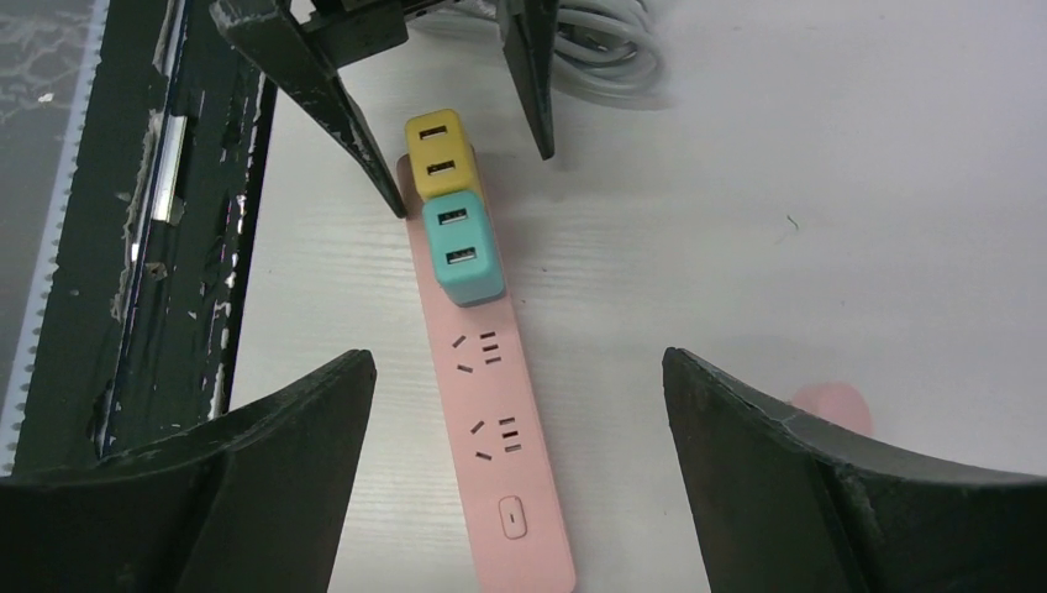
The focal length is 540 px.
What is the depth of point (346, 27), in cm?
22.5
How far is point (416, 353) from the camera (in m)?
0.290
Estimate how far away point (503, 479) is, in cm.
24.5
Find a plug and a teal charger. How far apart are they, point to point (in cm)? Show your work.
Plug: pixel (445, 173), depth ≈ 23.3 cm
Teal charger: pixel (467, 264), depth ≈ 22.1 cm
Difference in the image plane ≈ 4.2 cm
Depth difference = 23.3 − 22.1 = 1.2 cm
Straight-line distance = √(difference in the image plane² + depth difference²) = √(4.2² + 1.2²) = 4.4 cm
